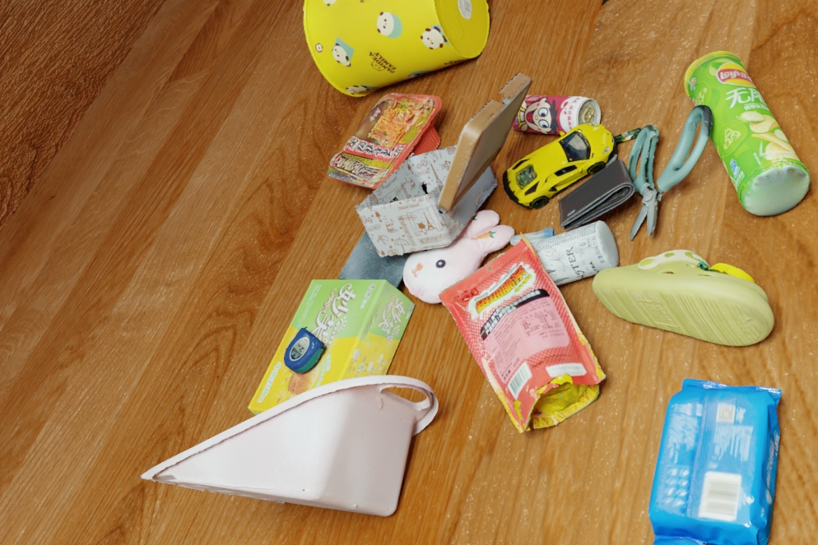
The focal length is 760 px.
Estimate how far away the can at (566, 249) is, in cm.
88.9
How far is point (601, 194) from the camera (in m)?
0.899
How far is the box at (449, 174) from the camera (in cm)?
99.3
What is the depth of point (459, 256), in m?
0.979
